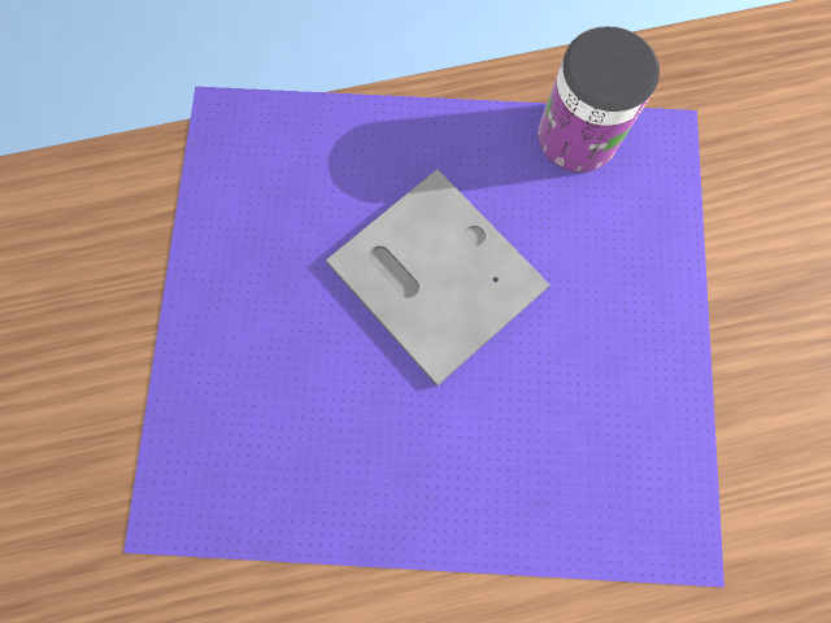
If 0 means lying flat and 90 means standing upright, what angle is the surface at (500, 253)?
0 deg.

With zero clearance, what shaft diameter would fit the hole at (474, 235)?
1.9 cm.

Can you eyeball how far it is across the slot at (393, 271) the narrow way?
1.9 cm.

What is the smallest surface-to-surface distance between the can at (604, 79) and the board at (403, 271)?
8.5 cm.

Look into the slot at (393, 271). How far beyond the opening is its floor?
0.7 cm.

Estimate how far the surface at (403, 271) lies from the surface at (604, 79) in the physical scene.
22.1 cm.

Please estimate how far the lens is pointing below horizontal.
76 deg.

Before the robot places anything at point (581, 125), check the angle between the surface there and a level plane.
90 deg.

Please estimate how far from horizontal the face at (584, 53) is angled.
0 deg.

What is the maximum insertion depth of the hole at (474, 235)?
0.4 cm.

